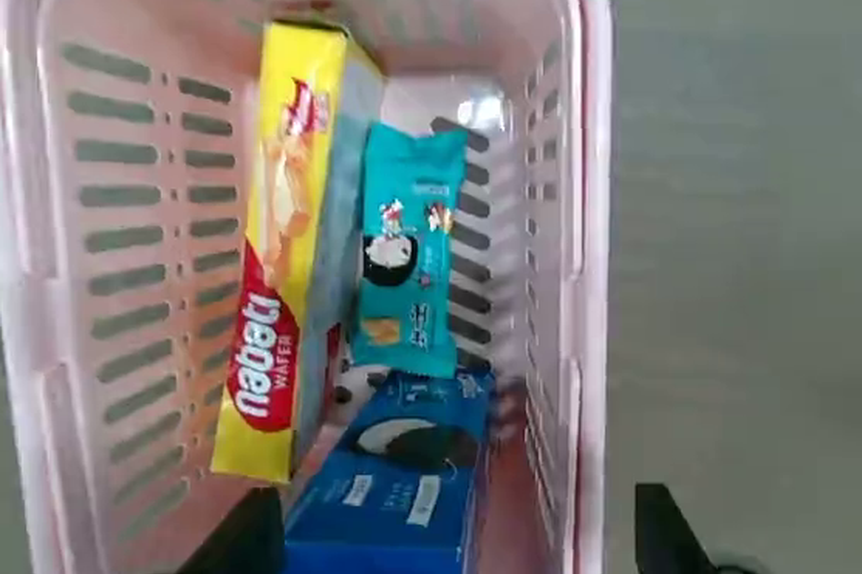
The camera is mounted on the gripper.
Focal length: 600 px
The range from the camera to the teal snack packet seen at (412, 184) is 30.4 cm.
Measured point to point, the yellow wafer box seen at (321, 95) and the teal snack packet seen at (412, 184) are 7.6 cm apart.
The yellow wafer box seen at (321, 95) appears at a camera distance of 23.8 cm.
